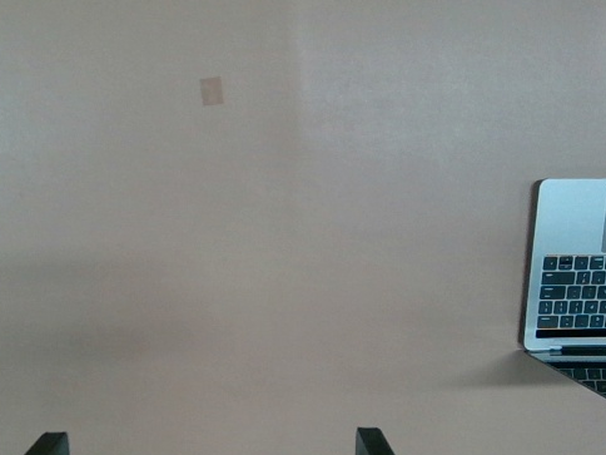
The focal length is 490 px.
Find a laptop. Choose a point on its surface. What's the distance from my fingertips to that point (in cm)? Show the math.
Where the fingertips would meet: at (215, 439), depth ≈ 16.4 cm
Laptop: at (582, 325), depth ≈ 59.2 cm
Forward = object depth - fingertip depth = 59.2 - 16.4 = 42.8 cm
Right of the fingertips ≈ 42.6 cm
Down from the fingertips ≈ 2.3 cm
Distance = √(forward² + right² + down²) = √(42.8² + 42.6² + 2.3²) = 60.4 cm
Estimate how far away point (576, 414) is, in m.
0.618
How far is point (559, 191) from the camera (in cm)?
56.3
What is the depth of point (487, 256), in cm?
58.1
